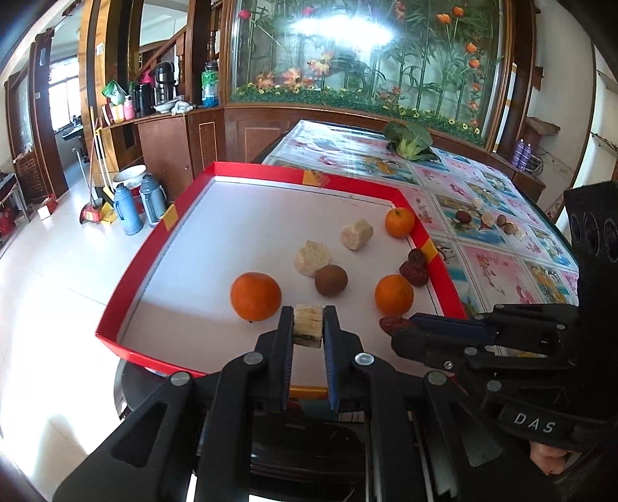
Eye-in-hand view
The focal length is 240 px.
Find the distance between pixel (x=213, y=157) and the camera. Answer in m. 1.359 m
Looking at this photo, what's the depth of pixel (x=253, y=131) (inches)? 50.7 in
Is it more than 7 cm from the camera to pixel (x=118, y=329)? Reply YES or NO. YES
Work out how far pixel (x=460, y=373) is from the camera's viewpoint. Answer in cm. 8.1 cm
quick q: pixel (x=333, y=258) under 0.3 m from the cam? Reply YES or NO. YES
